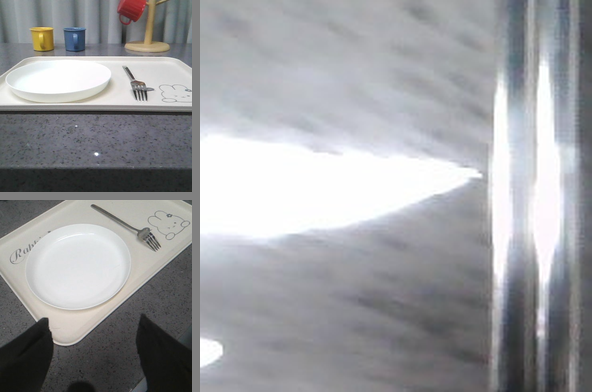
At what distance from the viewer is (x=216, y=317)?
0.464 ft

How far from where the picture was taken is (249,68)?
0.131 metres

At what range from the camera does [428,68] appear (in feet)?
0.414

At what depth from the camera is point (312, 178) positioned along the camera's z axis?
0.133 metres

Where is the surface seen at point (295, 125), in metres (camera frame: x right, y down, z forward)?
(-0.014, -0.010, 0.132)

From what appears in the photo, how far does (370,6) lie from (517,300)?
0.043 metres

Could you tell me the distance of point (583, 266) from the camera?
12.8 cm

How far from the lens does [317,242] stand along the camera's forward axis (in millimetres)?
135

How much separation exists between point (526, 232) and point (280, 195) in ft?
0.120

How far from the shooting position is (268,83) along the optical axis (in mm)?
131

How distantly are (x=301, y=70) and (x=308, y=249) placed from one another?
25mm

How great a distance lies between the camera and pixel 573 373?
123 mm

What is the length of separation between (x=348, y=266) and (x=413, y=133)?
2.2cm

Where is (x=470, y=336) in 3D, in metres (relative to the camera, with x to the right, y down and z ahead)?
(0.011, 0.020, 0.134)

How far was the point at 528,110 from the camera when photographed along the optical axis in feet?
0.390

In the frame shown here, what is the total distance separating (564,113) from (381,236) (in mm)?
32

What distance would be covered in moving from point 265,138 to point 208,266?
0.021m

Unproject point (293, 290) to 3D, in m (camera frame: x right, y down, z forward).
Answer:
(-0.015, 0.014, 0.138)
